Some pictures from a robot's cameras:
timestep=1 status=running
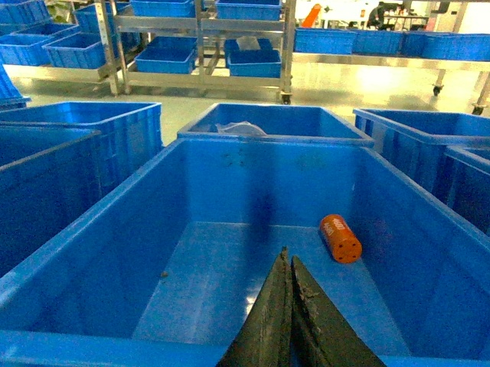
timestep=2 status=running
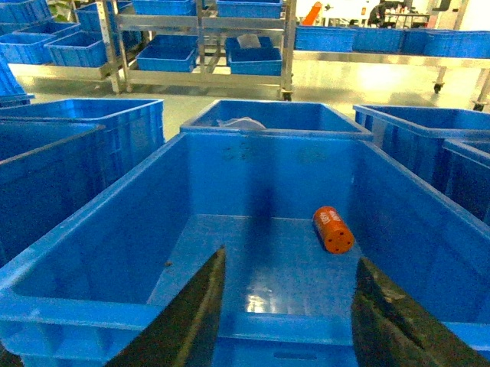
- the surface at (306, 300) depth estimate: 15.2 in.
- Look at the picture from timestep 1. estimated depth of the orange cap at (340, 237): 17.7 in.
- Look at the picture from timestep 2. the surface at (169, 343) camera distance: 2.5 in.
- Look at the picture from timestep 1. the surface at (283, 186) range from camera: 21.1 in.
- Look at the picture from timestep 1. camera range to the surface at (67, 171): 18.4 in.
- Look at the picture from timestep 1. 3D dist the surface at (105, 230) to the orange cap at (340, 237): 12.7 in.
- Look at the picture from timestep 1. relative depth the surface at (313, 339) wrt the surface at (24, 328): -4.1 in.
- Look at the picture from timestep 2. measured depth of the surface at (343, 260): 18.0 in.
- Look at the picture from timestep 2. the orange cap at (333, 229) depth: 18.0 in.
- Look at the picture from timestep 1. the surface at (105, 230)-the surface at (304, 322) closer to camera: The surface at (304, 322).
